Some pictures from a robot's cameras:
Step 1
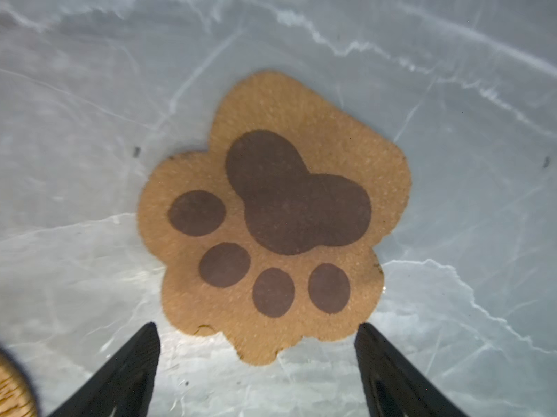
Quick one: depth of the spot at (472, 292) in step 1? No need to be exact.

13 centimeters.

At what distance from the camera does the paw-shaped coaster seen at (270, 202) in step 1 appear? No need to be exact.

10 centimeters.

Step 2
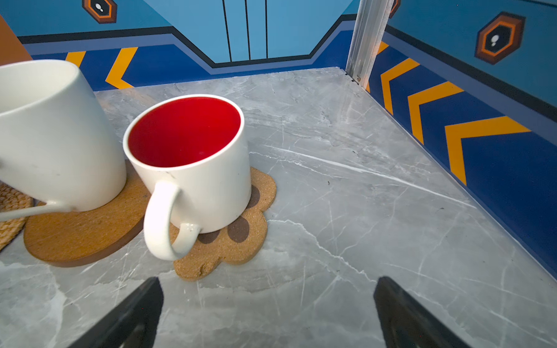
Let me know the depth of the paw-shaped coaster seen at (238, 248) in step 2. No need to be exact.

18 centimeters.

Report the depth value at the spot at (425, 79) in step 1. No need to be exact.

10 centimeters.

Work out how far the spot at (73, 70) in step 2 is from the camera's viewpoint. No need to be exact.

15 centimeters.

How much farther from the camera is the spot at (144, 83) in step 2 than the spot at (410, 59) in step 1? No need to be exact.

29 centimeters.

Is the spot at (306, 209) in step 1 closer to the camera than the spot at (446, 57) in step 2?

Yes.

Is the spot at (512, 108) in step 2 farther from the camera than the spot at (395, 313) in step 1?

Yes.

